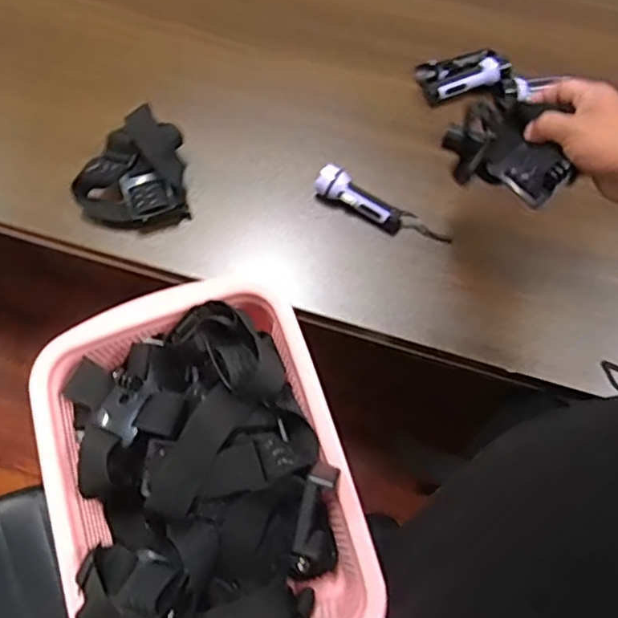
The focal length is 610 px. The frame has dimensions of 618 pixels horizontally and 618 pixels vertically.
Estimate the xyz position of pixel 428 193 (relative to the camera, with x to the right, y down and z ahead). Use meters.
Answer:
(0.138, -0.134, 0.723)

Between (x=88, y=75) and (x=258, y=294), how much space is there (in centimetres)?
40.5

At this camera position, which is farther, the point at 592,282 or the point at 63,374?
the point at 592,282

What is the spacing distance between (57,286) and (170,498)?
928 mm

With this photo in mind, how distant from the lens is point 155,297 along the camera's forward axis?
57.8 centimetres

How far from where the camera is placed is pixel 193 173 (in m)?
0.727

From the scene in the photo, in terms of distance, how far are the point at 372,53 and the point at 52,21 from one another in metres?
0.419

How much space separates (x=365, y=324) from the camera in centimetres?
68.2

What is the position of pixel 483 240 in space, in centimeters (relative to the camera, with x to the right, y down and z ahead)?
(19.6, -7.7, 70.8)

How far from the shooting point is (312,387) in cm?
54.7

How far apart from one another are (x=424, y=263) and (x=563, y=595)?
0.350 meters

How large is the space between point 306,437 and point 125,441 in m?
0.165

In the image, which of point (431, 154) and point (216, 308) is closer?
point (216, 308)

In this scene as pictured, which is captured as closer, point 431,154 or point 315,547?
point 315,547

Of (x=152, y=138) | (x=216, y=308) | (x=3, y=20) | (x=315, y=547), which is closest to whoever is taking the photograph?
(x=315, y=547)

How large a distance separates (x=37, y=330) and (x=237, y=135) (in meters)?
0.828

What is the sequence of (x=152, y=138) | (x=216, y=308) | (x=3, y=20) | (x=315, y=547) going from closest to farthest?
(x=315, y=547), (x=216, y=308), (x=152, y=138), (x=3, y=20)

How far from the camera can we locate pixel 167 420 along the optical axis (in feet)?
1.752

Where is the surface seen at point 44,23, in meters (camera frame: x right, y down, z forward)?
(-0.343, -0.370, 0.771)

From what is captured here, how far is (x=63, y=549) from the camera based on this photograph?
0.516m

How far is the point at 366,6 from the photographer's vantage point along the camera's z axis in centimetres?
80.3

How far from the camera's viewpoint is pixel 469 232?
2.320ft

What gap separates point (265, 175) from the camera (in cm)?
72.6
